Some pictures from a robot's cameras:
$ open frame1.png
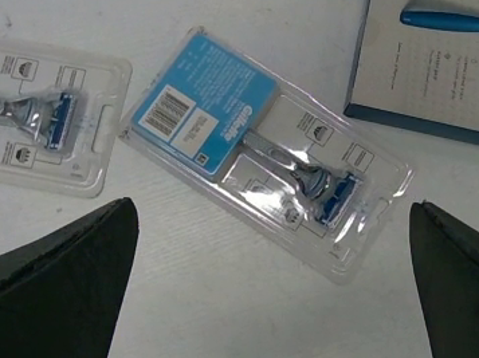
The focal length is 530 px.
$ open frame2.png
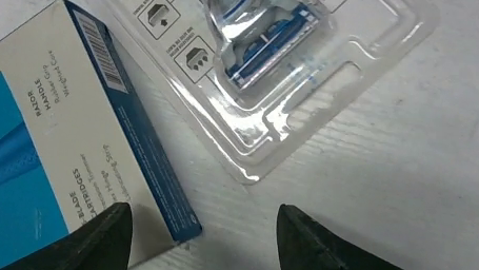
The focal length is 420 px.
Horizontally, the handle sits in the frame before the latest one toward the right.
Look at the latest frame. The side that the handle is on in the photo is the left.
